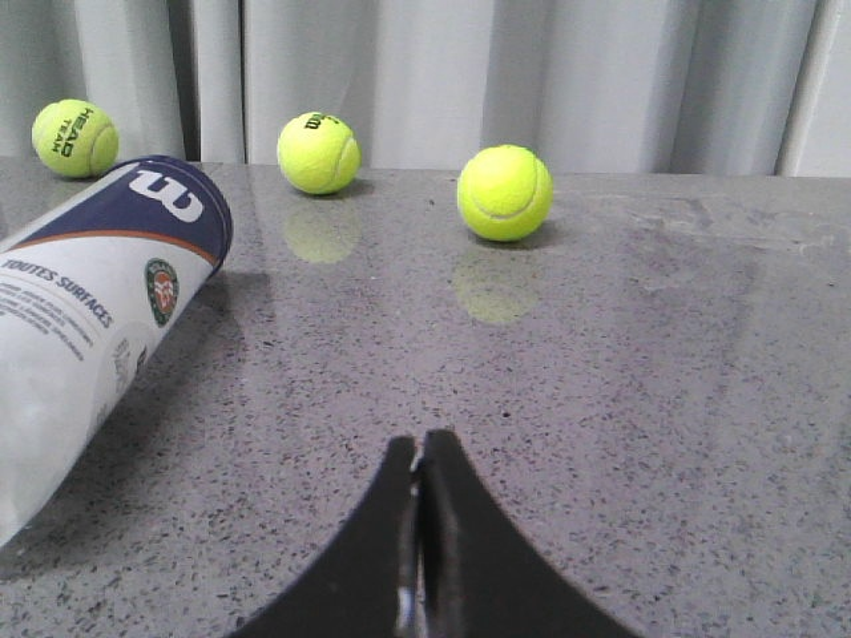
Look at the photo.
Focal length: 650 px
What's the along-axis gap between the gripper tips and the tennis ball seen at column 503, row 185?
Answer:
Close to 33.9 cm.
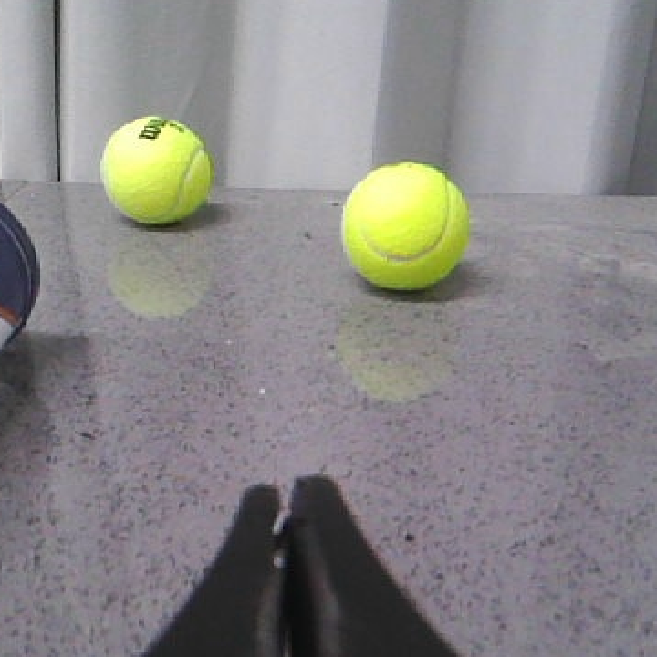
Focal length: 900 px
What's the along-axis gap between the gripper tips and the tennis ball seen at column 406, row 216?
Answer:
Close to 33.7 cm.
